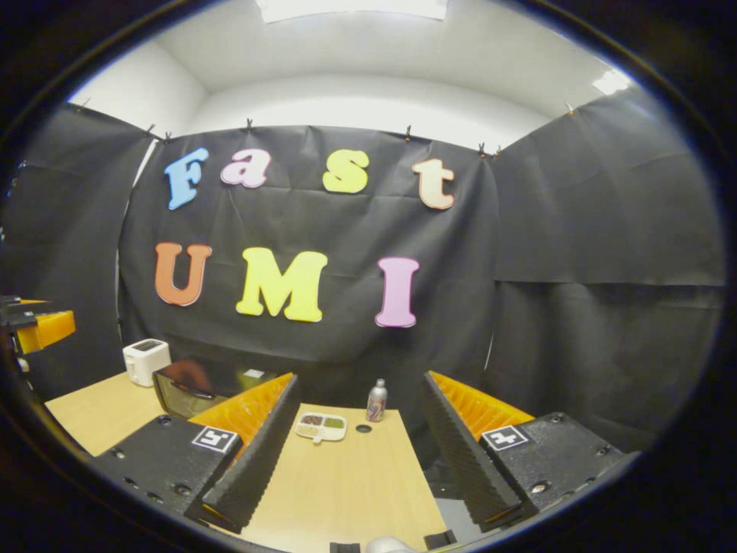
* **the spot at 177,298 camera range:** 77.4 centimetres
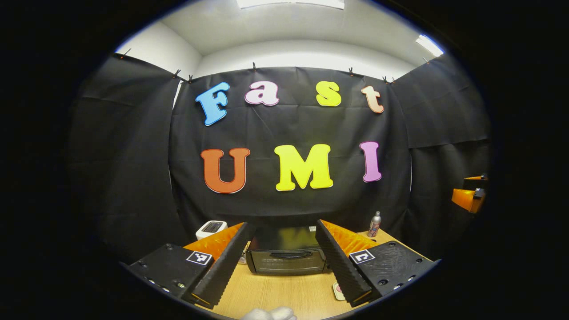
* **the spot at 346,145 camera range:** 79.1 centimetres
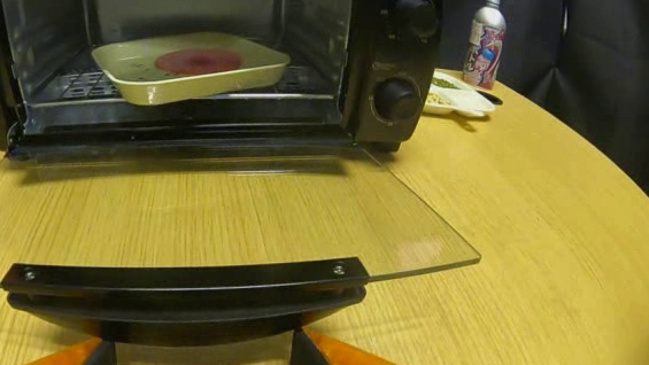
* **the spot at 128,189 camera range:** 21.5 centimetres
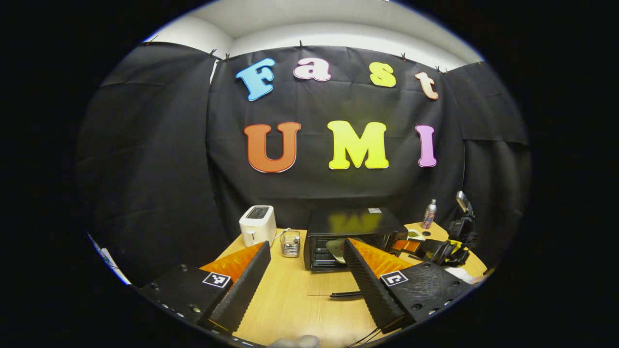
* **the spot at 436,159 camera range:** 68.4 centimetres
